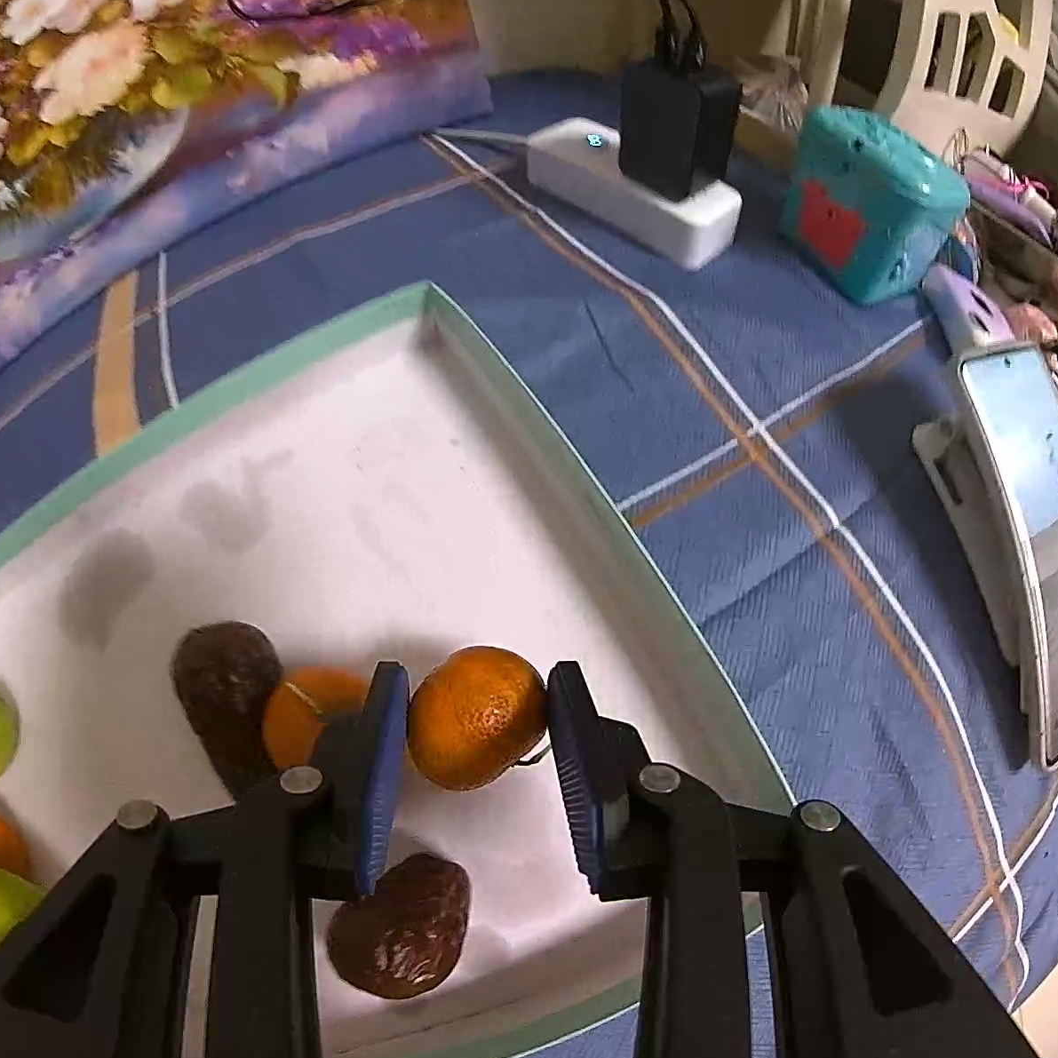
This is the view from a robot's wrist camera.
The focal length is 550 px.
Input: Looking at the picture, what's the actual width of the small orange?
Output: 3.5 cm.
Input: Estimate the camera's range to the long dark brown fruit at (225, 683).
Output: 13.6 cm.
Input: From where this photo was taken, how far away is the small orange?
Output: 10.8 cm.
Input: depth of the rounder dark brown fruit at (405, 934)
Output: 10.6 cm.
